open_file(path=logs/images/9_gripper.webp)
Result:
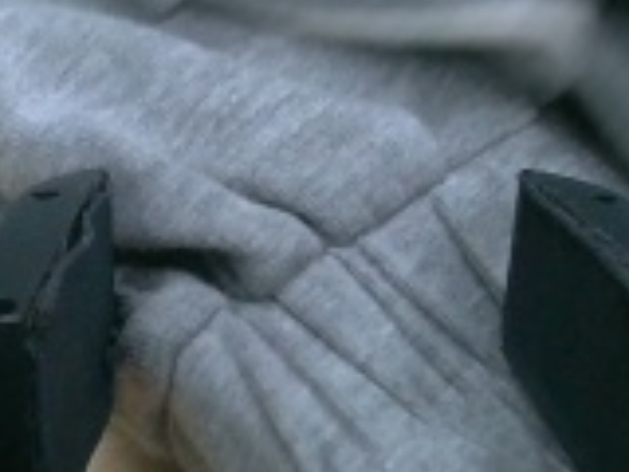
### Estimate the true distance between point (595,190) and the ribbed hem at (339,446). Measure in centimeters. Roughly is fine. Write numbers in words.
Four centimetres.

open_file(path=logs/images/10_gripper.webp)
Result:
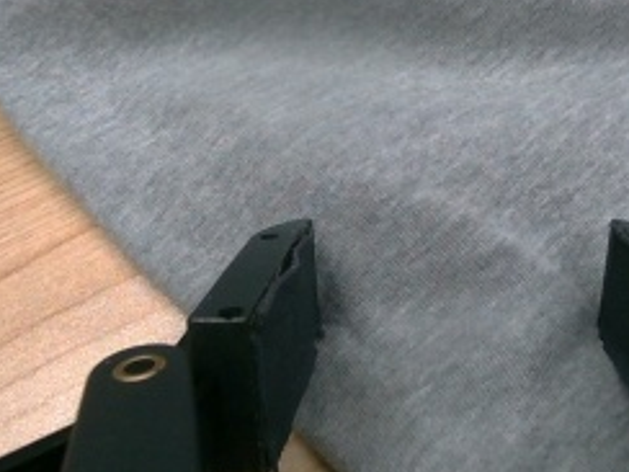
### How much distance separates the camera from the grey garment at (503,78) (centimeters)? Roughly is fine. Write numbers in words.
Eleven centimetres.

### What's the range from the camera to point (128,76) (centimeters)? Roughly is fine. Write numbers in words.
Thirteen centimetres.

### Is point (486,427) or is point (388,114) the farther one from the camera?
Point (388,114).

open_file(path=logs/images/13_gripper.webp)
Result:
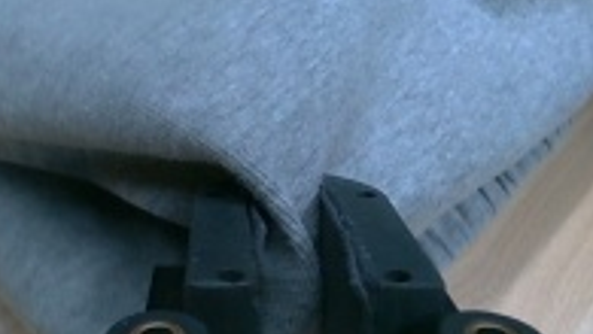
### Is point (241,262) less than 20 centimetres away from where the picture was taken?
Yes.

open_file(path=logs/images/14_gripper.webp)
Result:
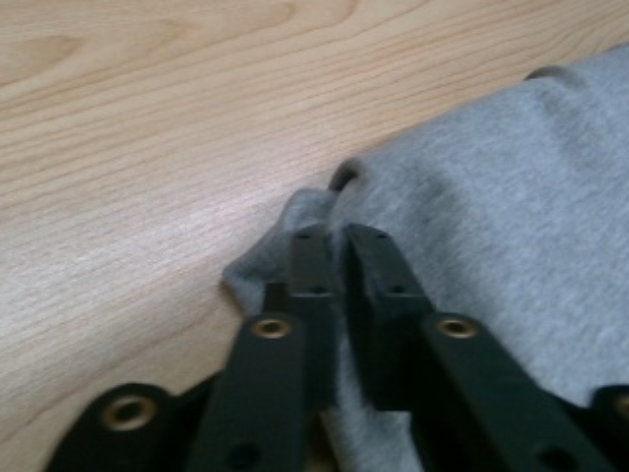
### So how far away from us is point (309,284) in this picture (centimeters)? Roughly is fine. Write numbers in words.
Eight centimetres.

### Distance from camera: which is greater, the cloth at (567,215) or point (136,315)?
The cloth at (567,215).

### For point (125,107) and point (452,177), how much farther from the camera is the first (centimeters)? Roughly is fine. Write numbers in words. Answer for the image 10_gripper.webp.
Two centimetres.

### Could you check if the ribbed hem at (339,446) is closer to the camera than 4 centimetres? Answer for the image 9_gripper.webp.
No.

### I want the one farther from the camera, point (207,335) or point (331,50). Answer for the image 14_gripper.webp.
Point (331,50).

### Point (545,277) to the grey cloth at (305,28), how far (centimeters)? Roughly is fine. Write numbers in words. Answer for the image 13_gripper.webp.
Twelve centimetres.

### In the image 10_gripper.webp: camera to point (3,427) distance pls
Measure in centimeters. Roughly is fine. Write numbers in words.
Eleven centimetres.

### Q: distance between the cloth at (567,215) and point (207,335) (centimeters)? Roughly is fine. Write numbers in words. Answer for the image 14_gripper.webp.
Eleven centimetres.

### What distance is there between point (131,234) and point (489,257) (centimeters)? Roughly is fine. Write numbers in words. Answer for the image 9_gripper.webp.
Four centimetres.

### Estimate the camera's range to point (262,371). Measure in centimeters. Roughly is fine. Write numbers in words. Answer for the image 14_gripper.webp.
Six centimetres.

